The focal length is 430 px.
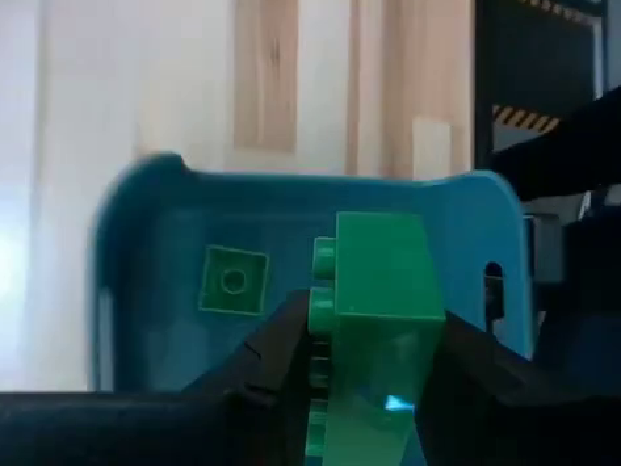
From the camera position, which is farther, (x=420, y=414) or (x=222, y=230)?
(x=222, y=230)

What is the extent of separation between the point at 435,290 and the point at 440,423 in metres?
0.02

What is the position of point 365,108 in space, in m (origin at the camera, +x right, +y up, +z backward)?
(0.036, 0.082, -0.279)

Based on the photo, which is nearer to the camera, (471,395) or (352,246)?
(471,395)

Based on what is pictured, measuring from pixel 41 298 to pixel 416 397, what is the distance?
0.615 feet

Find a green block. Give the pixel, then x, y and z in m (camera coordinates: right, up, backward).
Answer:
(380, 292), at (0.013, -0.011, -0.078)

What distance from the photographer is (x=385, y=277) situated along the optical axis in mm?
81

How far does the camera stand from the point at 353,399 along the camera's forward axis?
84mm

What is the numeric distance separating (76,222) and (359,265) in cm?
17.3

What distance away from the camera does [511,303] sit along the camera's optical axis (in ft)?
0.78

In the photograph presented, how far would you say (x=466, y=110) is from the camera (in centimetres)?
31.8

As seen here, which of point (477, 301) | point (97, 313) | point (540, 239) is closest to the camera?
point (97, 313)

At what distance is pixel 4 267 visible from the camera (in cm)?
19.2

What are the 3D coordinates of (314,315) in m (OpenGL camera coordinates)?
(0.001, -0.016, -0.081)

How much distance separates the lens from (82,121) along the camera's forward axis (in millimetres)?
207

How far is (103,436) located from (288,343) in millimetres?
41

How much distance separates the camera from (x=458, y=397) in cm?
6.5

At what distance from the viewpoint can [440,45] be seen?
0.31 m
